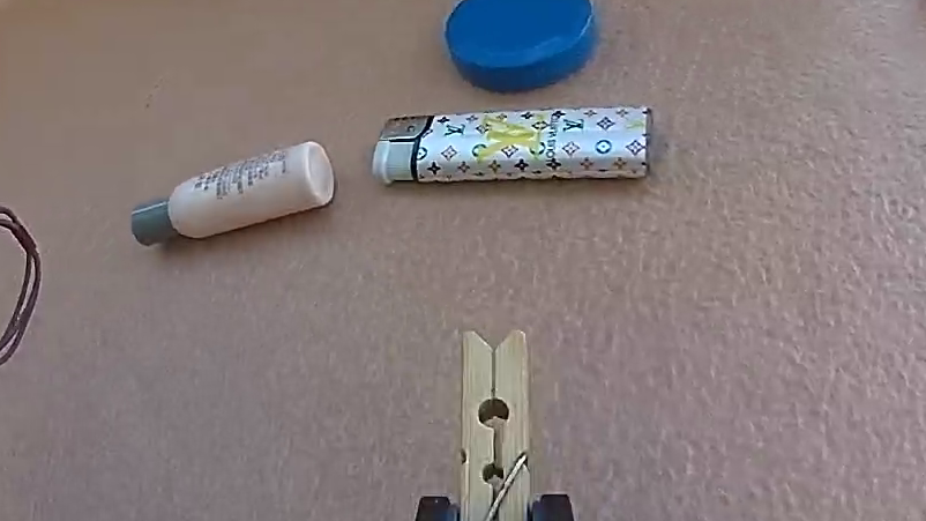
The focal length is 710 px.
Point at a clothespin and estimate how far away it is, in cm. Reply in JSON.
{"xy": [498, 478], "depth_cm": 12.1}
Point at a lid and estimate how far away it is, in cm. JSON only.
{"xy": [517, 30], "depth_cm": 21.7}
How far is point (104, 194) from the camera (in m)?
0.256
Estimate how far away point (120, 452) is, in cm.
19.8
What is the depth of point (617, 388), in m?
0.169
